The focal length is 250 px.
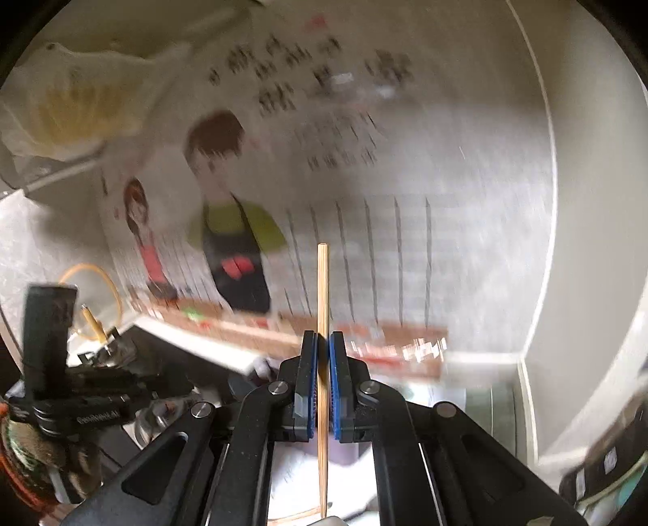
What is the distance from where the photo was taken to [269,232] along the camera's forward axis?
40.7 cm

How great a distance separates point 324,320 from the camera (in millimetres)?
131

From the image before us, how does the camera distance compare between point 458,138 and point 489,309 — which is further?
point 489,309

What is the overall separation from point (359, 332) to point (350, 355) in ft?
0.188

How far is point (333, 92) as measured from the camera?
0.876 feet

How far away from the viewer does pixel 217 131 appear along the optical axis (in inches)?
14.12

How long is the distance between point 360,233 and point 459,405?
1.058 feet

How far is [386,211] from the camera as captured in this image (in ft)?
1.038

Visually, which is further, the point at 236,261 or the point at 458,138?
the point at 236,261

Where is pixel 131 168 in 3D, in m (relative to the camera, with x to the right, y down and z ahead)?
(-0.548, -0.305, 0.511)

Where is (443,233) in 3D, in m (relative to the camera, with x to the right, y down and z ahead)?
(0.158, -0.055, 0.296)

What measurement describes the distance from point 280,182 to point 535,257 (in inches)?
15.34

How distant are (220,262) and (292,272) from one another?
0.179m

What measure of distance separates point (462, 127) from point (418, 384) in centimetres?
40.5

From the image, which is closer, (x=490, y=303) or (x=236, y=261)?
(x=490, y=303)

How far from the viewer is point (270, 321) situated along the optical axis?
50.8cm

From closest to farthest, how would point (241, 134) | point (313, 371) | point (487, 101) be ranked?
point (313, 371) → point (487, 101) → point (241, 134)

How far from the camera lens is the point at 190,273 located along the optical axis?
56.1 cm

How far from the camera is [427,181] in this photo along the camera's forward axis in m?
0.277

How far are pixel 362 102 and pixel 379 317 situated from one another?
1.054ft

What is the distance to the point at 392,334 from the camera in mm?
397

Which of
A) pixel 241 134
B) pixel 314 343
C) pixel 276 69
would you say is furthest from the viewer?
pixel 241 134

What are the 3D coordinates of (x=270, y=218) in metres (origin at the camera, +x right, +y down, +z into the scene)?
(-0.085, -0.093, 0.395)
